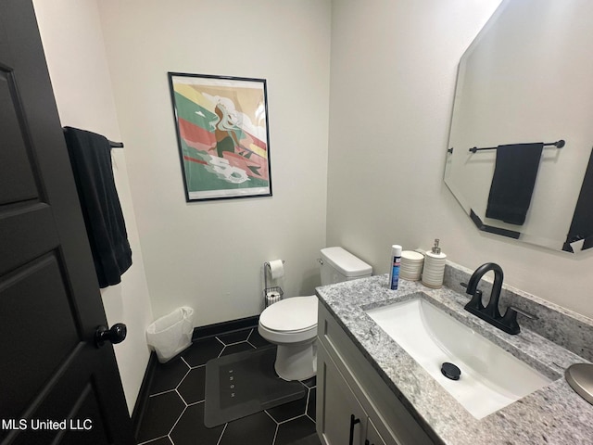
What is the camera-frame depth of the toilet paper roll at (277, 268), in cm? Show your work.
Edge pixels: (276, 259), (276, 279)
Real size across the line of sight: about 16.7 cm
Size in the image = 279 - 259 = 20 px
Focal length: about 240 px
Depth = focal length * real size / size in the image = 240 * 16.7 / 20 = 200.4 cm
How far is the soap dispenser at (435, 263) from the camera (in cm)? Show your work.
Edge pixels: (437, 238), (431, 288)
Real size across the line of sight: about 22.2 cm
Size in the image = sqrt((437 - 431)^2 + (288 - 238)^2) = 50 px
Depth = focal length * real size / size in the image = 240 * 22.2 / 50 = 106.6 cm
